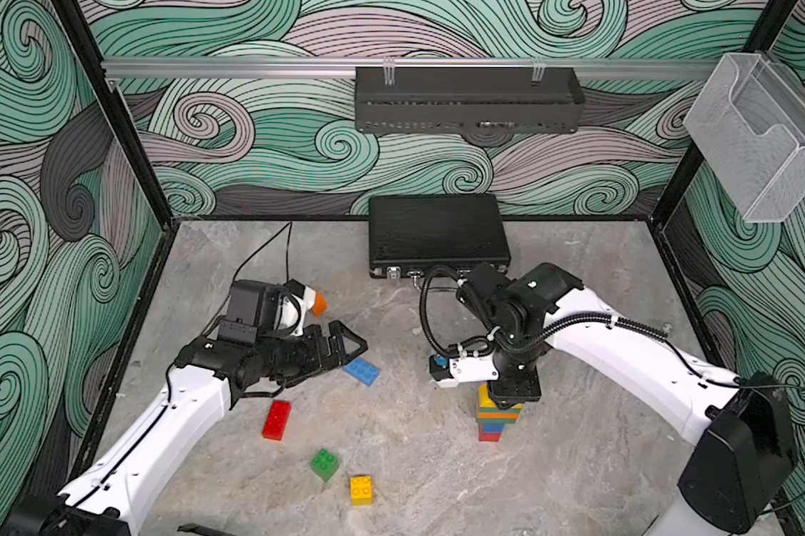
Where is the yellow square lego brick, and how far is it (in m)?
(361, 488), 0.807 m
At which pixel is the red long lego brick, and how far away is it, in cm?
(279, 412), 90.9 cm
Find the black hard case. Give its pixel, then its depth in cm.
(406, 235), 113.4 cm
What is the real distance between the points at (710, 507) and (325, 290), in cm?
78.2
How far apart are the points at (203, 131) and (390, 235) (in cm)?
45.5
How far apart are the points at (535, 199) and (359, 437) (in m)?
0.69
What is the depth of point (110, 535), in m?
0.40
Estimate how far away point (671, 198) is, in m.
1.21
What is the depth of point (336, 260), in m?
1.16
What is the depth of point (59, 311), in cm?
89.2
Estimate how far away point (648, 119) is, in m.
1.09
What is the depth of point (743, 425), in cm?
49.2
